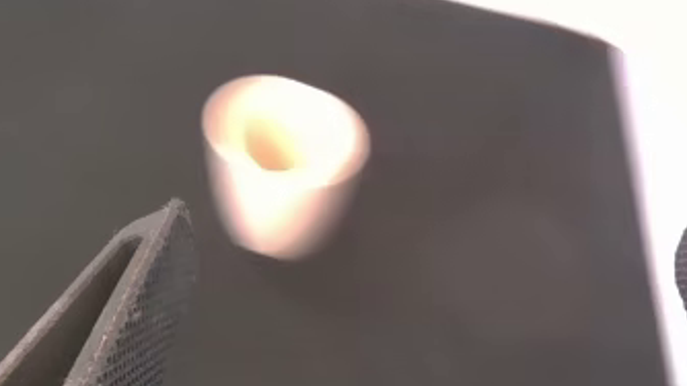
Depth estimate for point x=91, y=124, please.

About 19.9 inches

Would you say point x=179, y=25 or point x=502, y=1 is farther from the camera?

Point x=502, y=1

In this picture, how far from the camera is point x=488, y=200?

About 20.8 inches

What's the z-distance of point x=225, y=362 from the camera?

About 15.9 inches

